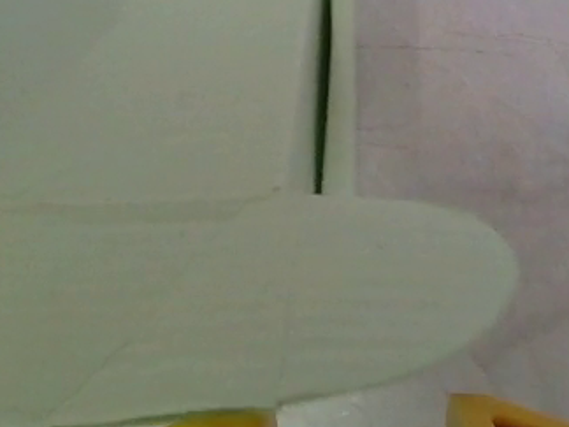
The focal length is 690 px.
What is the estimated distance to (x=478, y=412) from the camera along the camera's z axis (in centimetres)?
8.3

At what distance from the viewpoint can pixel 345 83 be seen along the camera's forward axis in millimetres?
186

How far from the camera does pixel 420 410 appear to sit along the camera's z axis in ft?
0.514

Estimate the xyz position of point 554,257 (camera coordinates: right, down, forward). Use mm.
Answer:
(68, 11, 169)

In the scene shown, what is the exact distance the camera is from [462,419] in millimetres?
81

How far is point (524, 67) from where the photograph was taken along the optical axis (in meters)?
0.197

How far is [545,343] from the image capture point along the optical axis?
15.9 centimetres

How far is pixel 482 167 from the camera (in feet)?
0.602

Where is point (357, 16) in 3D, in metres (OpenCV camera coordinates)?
(0.023, -0.062, 0.215)

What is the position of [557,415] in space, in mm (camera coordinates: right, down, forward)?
(61, 45, 152)

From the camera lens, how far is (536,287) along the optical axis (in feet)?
0.545

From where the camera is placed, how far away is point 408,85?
20.0cm
